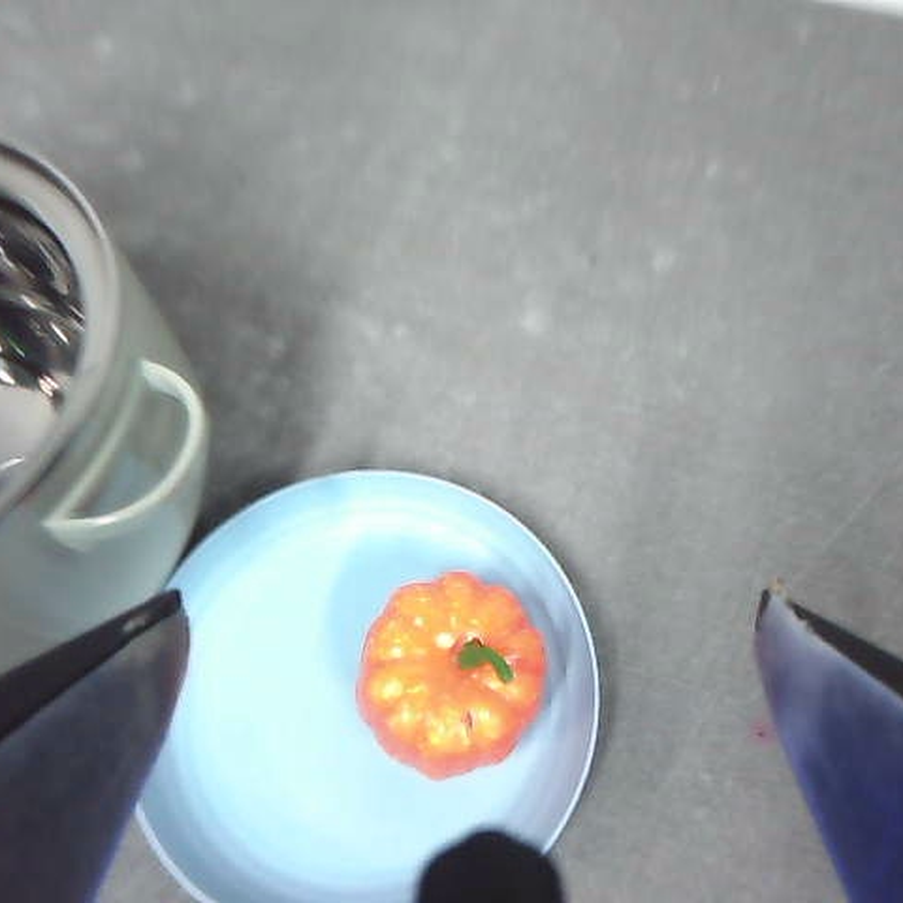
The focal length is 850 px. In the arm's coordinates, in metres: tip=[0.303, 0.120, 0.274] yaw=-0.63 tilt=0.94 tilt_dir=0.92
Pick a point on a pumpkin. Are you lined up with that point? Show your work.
Pumpkin: at (452, 670)
Where the gripper would land if it went straight down: (449, 848)
Error right in the picture ≈ -0.001 m
Error up in the picture ≈ 0.056 m
Picture right, in the arm's axes = (cos(yaw), sin(yaw)) = (cos(-0.63), sin(-0.63)) = (0.808, -0.589)
Picture up, in the arm's axes = (-sin(yaw), cos(yaw)) = (0.589, 0.808)
Move = error right × picture right + error up × picture up = -0.001 × (0.808, -0.589) + 0.056 × (0.589, 0.808) = (0.032, 0.046) m
New position = tip + move = (0.303, 0.120) + (0.032, 0.046) = (0.335, 0.166) m
Length of the move = √(0.032² + 0.046²) = 0.056 m
Lined up (within 0.02 m)? 0.056 ≥ 0.02, so no
